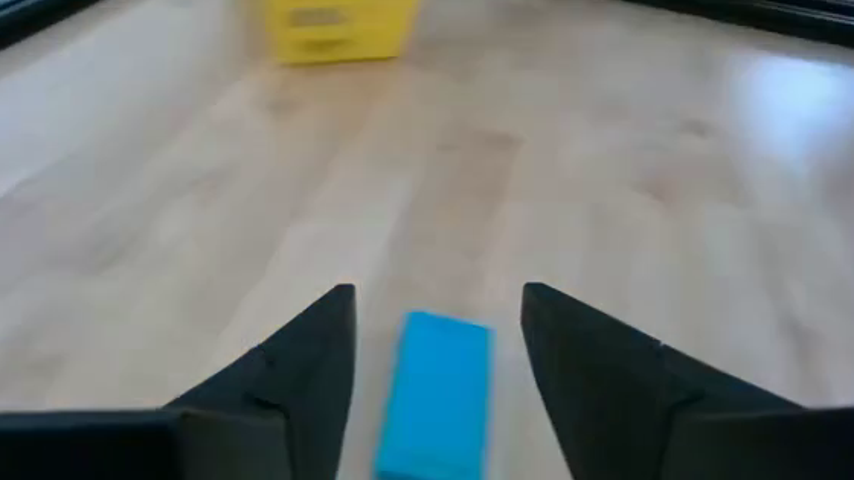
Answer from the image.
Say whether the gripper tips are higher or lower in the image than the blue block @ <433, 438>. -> Higher.
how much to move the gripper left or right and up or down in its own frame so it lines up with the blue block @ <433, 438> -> Right: 0.4 centimetres, then down: 7.0 centimetres.
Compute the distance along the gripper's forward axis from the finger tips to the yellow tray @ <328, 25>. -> 25.6 centimetres.
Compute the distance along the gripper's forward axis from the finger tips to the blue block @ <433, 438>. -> 3.2 centimetres.
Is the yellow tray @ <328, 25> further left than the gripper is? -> Yes.
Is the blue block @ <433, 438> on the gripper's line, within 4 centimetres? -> No.
